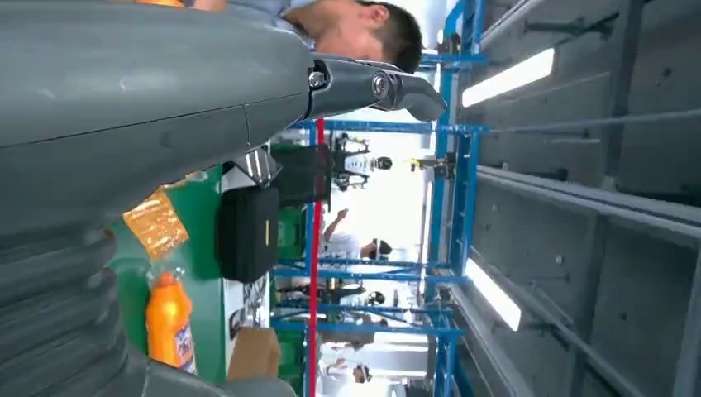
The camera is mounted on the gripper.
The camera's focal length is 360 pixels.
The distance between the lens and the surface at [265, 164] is 1.108 metres.
